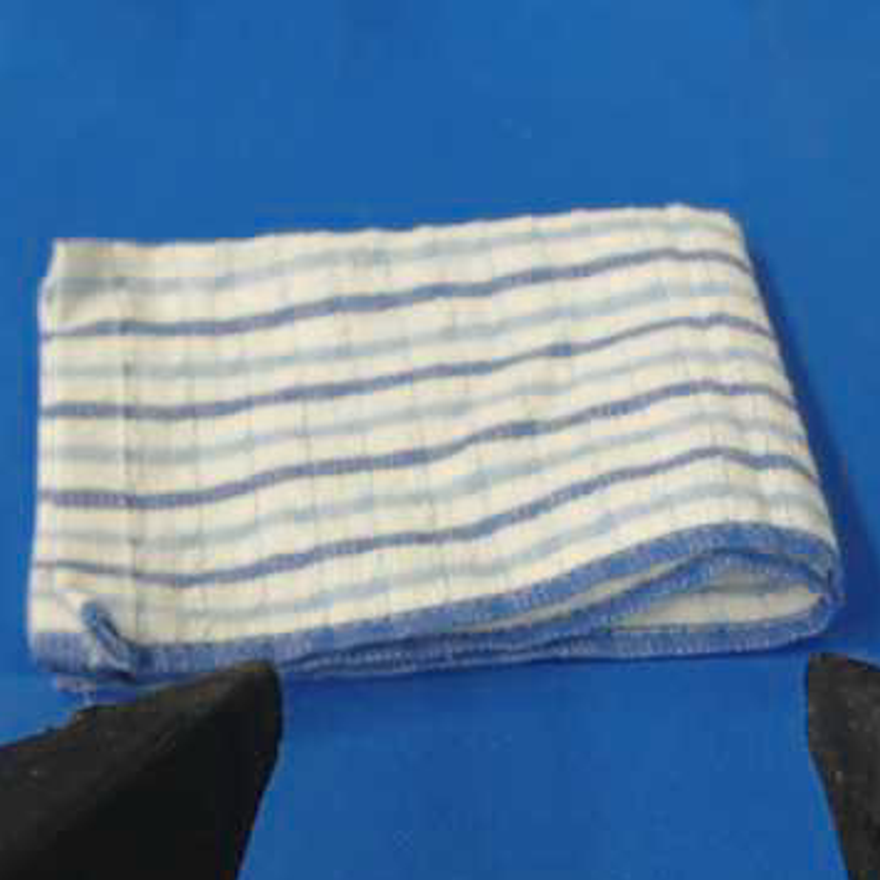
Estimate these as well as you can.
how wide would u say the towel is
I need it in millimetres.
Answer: 174 mm
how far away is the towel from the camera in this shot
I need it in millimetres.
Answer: 371 mm
